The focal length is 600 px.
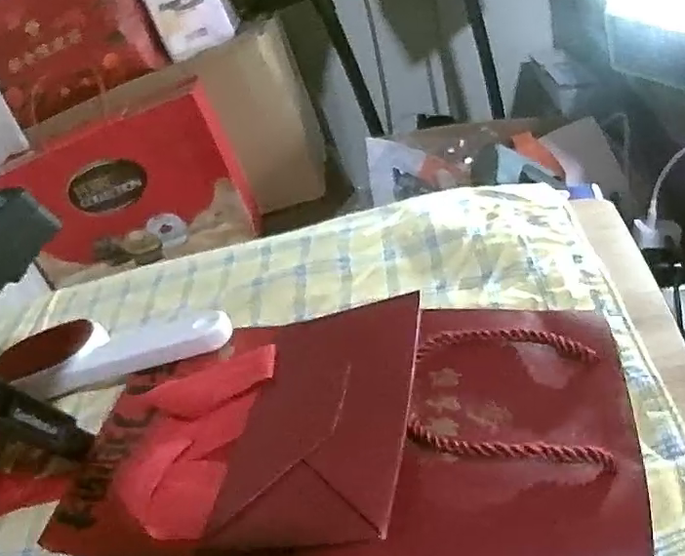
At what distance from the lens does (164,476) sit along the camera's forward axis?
24.0cm

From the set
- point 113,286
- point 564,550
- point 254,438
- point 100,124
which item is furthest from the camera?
point 100,124

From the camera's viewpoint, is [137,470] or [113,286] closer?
[137,470]

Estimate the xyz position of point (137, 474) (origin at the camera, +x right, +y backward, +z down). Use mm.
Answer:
(-90, -242, 86)

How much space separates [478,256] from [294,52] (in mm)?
748

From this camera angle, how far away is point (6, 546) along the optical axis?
246mm

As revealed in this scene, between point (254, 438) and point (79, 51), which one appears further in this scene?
point (79, 51)

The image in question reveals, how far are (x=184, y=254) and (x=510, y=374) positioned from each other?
24.03 inches

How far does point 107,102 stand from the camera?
724mm

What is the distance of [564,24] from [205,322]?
0.98 m

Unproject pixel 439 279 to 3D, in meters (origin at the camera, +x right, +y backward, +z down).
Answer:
(0.054, -0.332, 0.000)

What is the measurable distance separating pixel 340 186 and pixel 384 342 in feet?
2.08

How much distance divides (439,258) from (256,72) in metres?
0.50

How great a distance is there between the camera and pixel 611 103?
0.75 meters

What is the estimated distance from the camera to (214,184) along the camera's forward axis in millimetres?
736

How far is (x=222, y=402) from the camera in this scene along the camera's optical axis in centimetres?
26.7

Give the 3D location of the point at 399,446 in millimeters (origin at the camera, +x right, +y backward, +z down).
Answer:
(21, -205, 58)

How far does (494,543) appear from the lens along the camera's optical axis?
18.1cm

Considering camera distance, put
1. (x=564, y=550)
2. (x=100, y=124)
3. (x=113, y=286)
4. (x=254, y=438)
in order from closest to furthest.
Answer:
1. (x=564, y=550)
2. (x=254, y=438)
3. (x=113, y=286)
4. (x=100, y=124)

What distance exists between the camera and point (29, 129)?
0.74 m

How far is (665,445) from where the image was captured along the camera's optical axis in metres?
0.21

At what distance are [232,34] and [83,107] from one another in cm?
22.3

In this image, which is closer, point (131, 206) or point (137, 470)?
point (137, 470)
